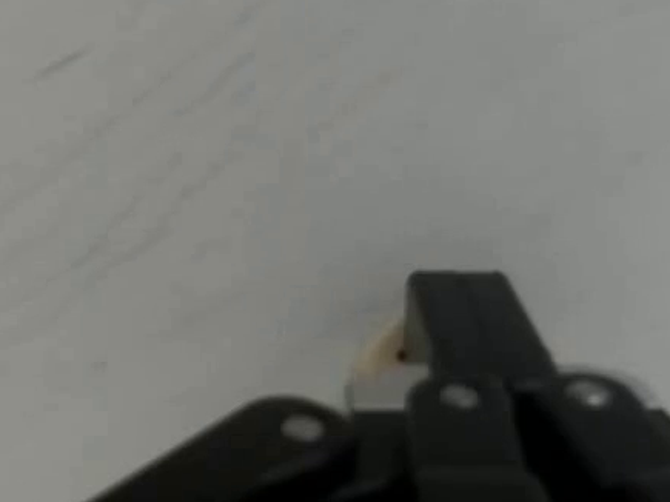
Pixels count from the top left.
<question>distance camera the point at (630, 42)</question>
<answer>around 171 millimetres</answer>
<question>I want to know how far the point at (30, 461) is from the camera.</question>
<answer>around 178 millimetres</answer>
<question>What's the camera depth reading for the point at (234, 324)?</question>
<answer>around 176 millimetres</answer>
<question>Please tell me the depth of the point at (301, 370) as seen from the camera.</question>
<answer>around 179 millimetres</answer>
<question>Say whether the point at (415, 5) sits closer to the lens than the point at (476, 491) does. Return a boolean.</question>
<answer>false</answer>
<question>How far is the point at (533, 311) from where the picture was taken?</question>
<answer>around 180 millimetres</answer>
